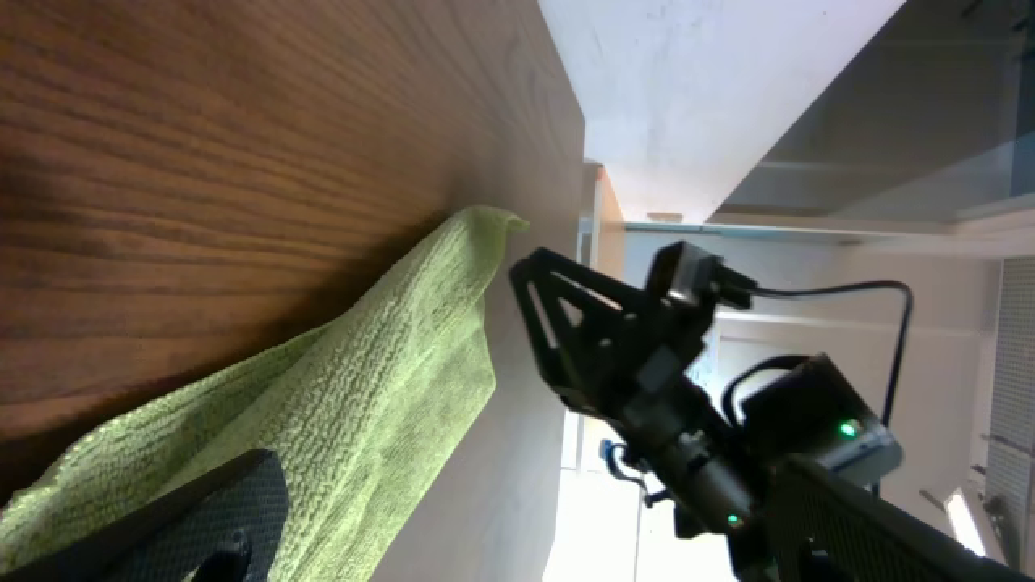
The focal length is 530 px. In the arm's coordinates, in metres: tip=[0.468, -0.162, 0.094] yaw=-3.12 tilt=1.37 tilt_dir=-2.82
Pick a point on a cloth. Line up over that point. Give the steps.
Cloth: at (361, 398)
Where the gripper would land: (60, 422)
Error right in the image ≈ 0.083 m
Error up in the image ≈ -0.022 m, ignoring height (the point only appears above the landing spot because of the viewpoint)
Image right, in the arm's axes = (cos(yaw), sin(yaw)) = (cos(-3.12), sin(-3.12)) = (-1.000, -0.022)
Image up, in the arm's axes = (-sin(yaw), cos(yaw)) = (0.022, -1.000)
Move = error right × image right + error up × image up = 0.083 × (-1.000, -0.022) + (-0.022) × (0.022, -1.000) = (-0.083, 0.020) m
New position = tip + move = (0.468, -0.162) + (-0.083, 0.020) = (0.385, -0.142) m
Length of the move = √((-0.083)² + 0.020²) = 0.085 m
Lined up already (within 0.02 m)? 0.085 ≥ 0.02, so no
